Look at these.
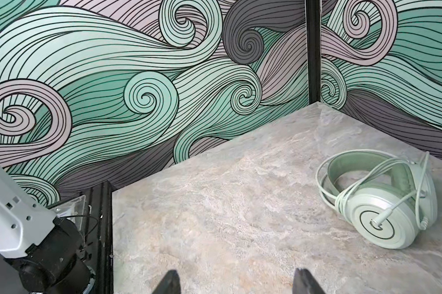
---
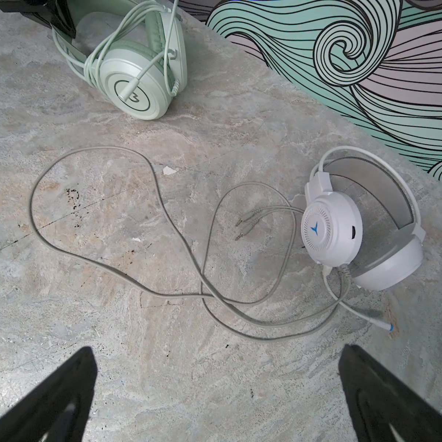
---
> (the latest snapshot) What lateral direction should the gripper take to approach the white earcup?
left
